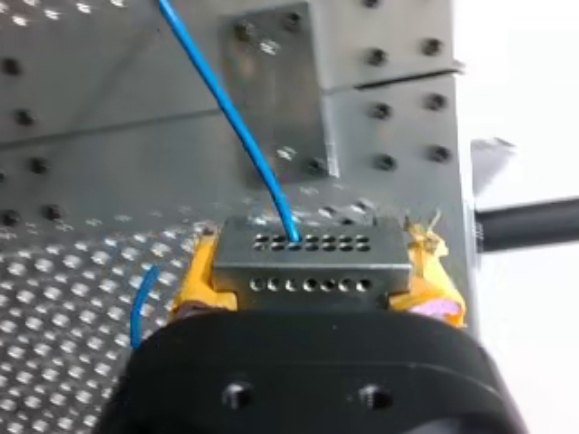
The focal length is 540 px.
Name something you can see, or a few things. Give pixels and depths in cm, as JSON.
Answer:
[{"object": "grey perforated metal connector", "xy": [308, 252], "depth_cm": 12.1}]

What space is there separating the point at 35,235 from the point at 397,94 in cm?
24.8

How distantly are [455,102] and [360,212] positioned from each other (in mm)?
84

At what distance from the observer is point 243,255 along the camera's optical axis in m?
0.120

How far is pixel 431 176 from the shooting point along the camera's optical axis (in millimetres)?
318

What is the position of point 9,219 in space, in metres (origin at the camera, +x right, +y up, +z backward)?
(-0.181, -0.002, -0.360)

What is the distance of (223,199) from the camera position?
339 mm

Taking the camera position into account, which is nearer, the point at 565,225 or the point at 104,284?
the point at 565,225

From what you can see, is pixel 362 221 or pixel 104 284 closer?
pixel 362 221

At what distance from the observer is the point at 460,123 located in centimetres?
30.8

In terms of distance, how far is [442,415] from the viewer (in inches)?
2.78

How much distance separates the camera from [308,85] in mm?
309

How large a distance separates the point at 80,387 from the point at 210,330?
34.8 centimetres

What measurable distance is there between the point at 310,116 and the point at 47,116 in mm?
161

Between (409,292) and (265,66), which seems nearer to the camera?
(409,292)

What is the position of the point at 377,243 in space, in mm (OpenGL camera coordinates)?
(20, -6, -123)

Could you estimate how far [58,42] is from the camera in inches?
12.83

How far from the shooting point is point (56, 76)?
1.088 ft
